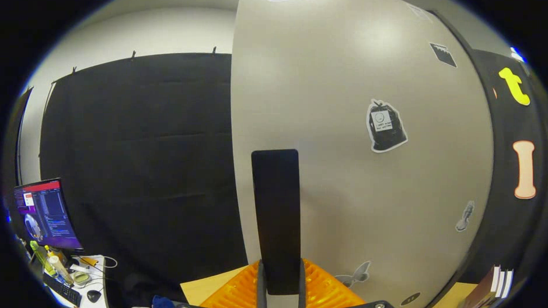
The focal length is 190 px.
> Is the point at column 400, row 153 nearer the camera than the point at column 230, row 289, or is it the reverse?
the point at column 230, row 289
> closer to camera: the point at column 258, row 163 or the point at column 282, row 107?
the point at column 258, row 163
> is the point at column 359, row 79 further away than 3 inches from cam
yes
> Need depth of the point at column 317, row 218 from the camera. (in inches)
approximately 5.7 inches
